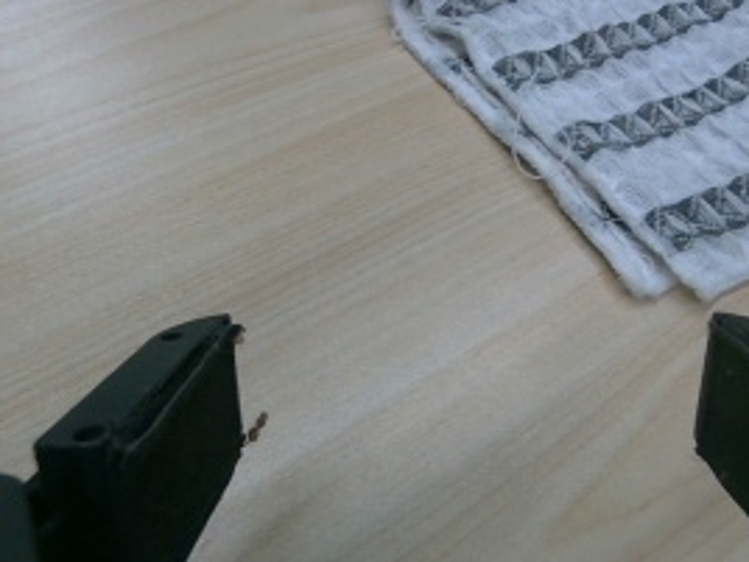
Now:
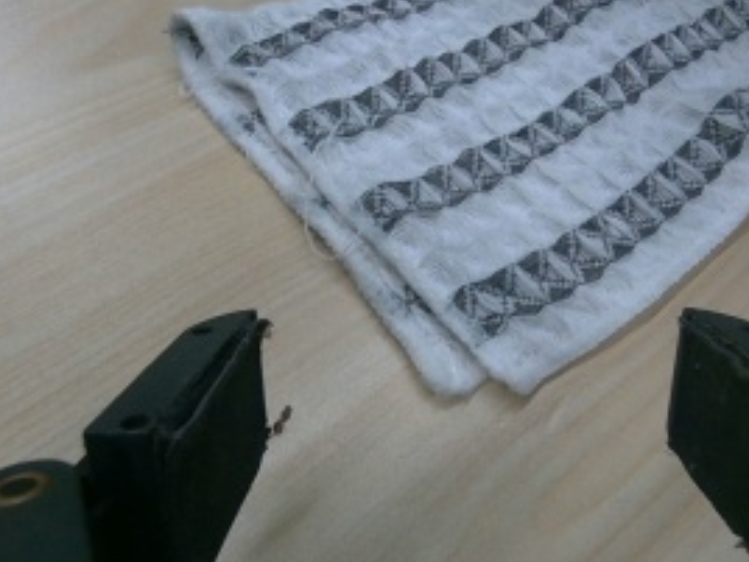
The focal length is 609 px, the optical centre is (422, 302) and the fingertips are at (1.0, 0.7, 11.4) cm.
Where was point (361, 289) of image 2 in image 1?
[563, 205]
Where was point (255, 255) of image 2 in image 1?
[468, 172]
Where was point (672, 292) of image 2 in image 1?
out of view
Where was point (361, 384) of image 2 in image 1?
[569, 279]
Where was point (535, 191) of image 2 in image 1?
[708, 141]
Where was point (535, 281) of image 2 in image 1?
[715, 211]
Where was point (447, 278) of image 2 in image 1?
[639, 202]
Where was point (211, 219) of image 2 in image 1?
[429, 139]
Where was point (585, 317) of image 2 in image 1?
out of view
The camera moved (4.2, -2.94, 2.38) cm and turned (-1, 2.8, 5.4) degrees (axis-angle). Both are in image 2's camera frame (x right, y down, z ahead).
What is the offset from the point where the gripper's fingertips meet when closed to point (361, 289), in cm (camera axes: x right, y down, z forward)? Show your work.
In image 1: (563, 205)
Lens distortion: small
Corrected for the turn = (563, 205) rotated by (1, -2.8, -5.4) degrees = (522, 184)
Disparity in x = 522 - 361 = 161 px
Pixels from centre = 522 - 422 = 100 px
Depth = (focal length · move right - pixels from centre · move ahead) / disparity = (609 · 4.2 - 100 · 2.38) / 161 = (2557.8 - 238) / 161 = 2319.8 / 161 = 14.4 cm
Right of the camera = (x - centre x) · depth / focal length = (361 - 422) · 14.4 / 609 = -1.4 cm
Down from the camera = (y - centre y) · depth / focal length = (289 - 302) · 14.4 / 609 = -0.3 cm
From the fingertips = (right, down, depth) - fingertips = (-1.4, -0.3, 14.4) - (1.0, 0.7, 11.4) = (-2.4, -1.0, 3.0) cm
If I closed now, would that point be between the fingertips? no
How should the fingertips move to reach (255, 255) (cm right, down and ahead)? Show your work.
In image 1: (468, 172)
Lens distortion: small
Corrected for the turn = (468, 172) rotated by (1, -2.8, -5.4) degrees = (425, 159)
Disparity in x = 425 - 255 = 170 px
Pixels from centre = 425 - 422 = 3 px
Depth = (focal length · move right - pixels from centre · move ahead) / disparity = (609 · 4.2 - 3 · 2.38) / 170 = (2557.8 - 7.14) / 170 = 2550.66 / 170 = 15.0 cm
Right of the camera = (x - centre x) · depth / focal length = (255 - 422) · 15.0 / 609 = -4.1 cm
Down from the camera = (y - centre y) · depth / focal length = (255 - 302) · 15.0 / 609 = -1.2 cm
From the fingertips = (right, down, depth) - fingertips = (-4.1, -1.2, 15.0) - (1.0, 0.7, 11.4) = (-5.1, -1.9, 3.6) cm
If I closed now, would that point be between the fingertips? no
